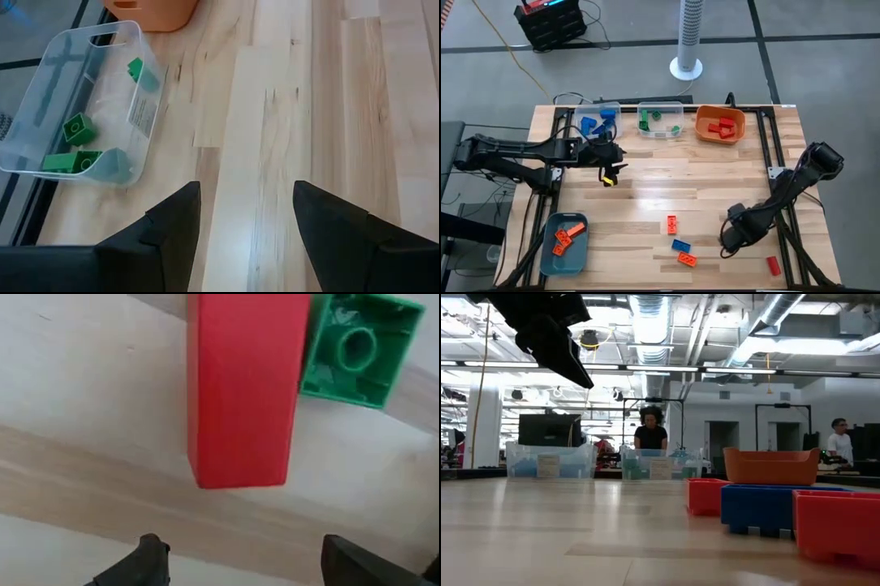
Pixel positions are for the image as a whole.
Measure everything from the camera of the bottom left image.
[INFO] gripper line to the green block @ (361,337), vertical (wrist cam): Up 6.3 cm.
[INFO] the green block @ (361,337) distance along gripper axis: 3.8 cm.
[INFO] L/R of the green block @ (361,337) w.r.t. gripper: Right.
